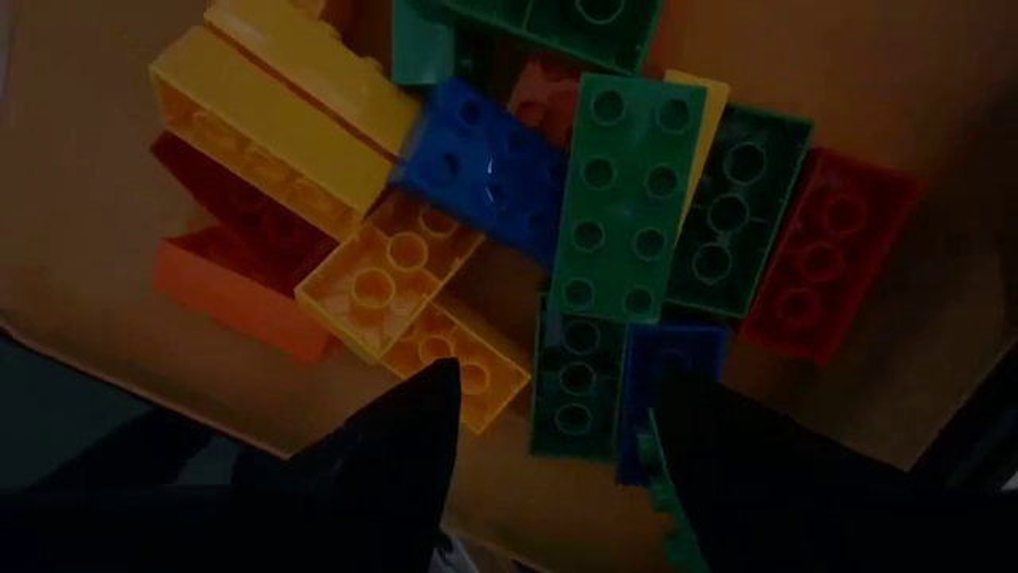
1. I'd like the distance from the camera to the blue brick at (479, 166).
Roughly 14.6 centimeters
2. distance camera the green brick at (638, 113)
Roughly 13.0 centimeters
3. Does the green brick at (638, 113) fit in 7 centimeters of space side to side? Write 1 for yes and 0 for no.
1
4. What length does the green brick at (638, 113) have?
Roughly 6.3 centimeters
